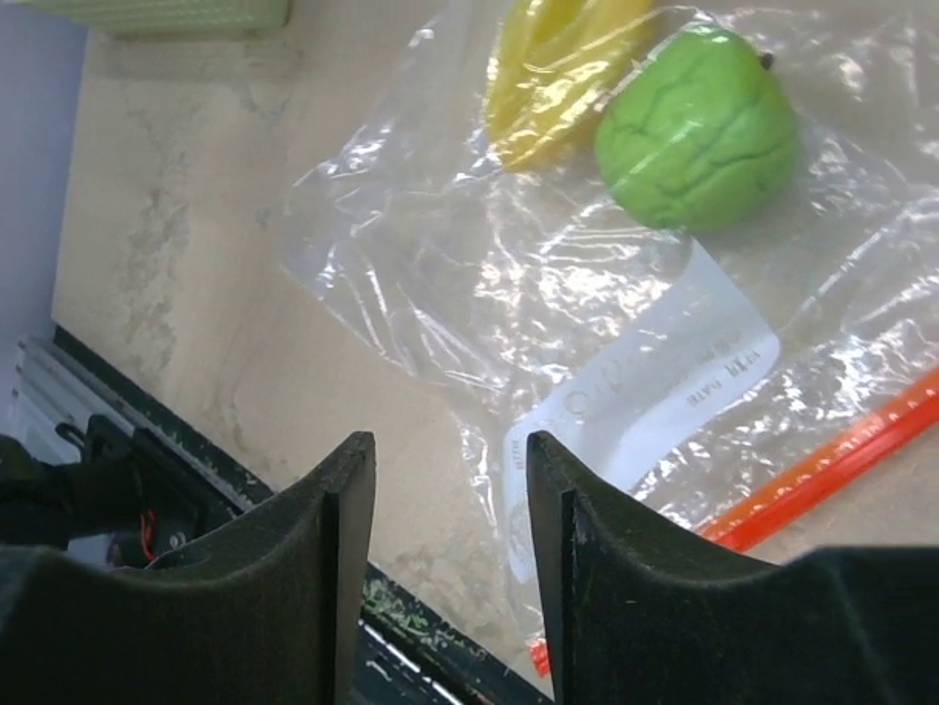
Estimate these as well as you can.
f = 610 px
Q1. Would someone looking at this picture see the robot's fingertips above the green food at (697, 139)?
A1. no

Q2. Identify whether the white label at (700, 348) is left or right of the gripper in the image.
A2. right

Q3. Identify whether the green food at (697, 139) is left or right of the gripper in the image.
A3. right

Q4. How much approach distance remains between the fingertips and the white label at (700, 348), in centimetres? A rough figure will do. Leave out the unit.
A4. 7

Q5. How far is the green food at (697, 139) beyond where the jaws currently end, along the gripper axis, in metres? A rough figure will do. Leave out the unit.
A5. 0.10

